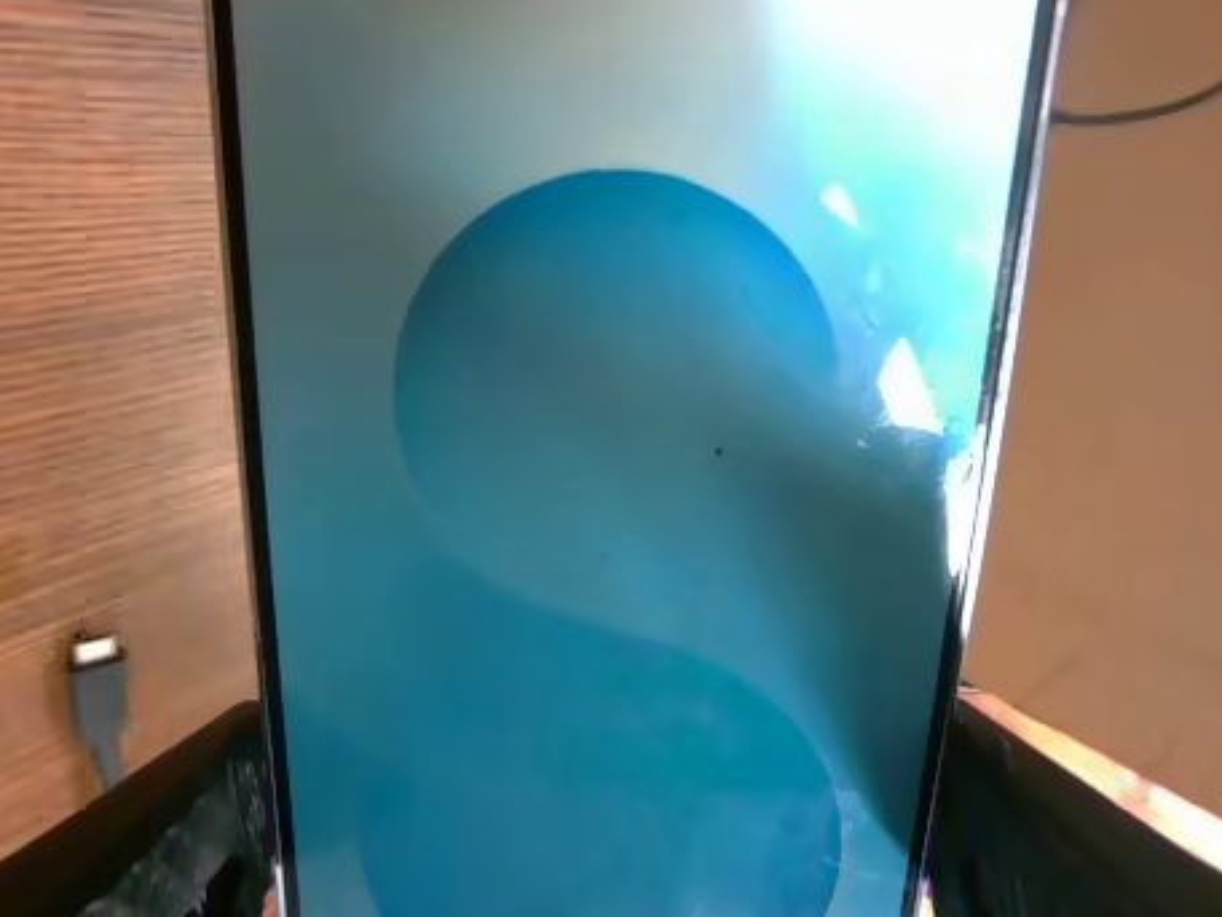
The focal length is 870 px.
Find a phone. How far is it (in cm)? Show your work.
Pixel: (628, 180)
Edge pixels: (242, 434), (998, 434)
Apparent size = 998 - 242 = 756 px
Real size ~ 7.1 cm
Distance from the camera = focal length * real size / apparent size = 870 * 7.1 / 756 = 8.2 cm
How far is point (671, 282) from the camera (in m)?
0.077
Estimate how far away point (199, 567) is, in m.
0.223
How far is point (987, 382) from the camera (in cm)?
8.1
